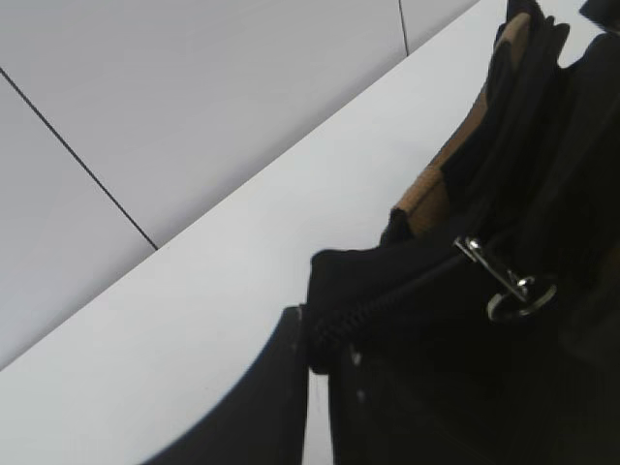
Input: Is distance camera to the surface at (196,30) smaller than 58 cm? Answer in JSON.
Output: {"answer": true}
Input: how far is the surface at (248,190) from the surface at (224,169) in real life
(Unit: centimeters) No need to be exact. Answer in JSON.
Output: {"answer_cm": 4}
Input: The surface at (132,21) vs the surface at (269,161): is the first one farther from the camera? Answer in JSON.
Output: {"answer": false}
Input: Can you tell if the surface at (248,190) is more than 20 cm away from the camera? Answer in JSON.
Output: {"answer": true}
